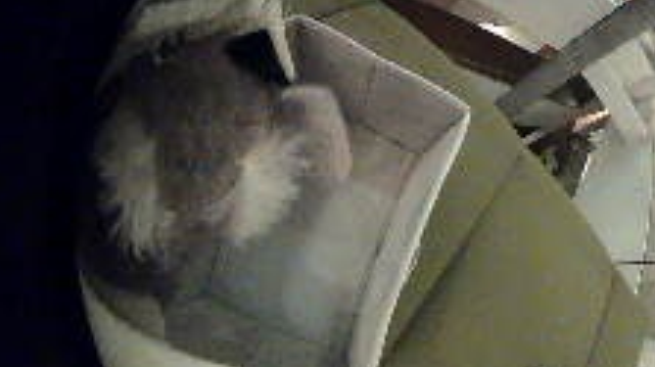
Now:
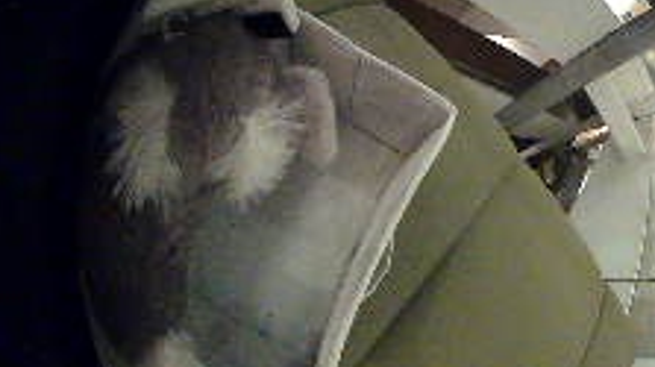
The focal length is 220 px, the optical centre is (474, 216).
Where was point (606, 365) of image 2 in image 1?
[619, 345]
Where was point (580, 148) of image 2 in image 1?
[581, 132]
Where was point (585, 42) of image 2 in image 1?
[580, 27]
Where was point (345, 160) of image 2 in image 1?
[360, 162]
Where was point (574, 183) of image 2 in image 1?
[577, 168]
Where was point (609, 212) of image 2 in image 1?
[613, 196]
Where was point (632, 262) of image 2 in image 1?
[638, 244]
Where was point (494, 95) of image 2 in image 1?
[493, 85]
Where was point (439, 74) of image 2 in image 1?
[442, 71]
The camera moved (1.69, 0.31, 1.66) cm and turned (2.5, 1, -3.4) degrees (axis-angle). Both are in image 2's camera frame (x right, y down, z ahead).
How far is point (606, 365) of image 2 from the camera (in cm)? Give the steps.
Match in image 1: (619, 345)
Lens distortion: too large to triangulate
Depth by eye ≈ 64.0 cm
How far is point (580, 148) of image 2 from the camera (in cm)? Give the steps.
Match in image 1: (581, 132)
Lens distortion: too large to triangulate
Depth by eye ≈ 577.1 cm
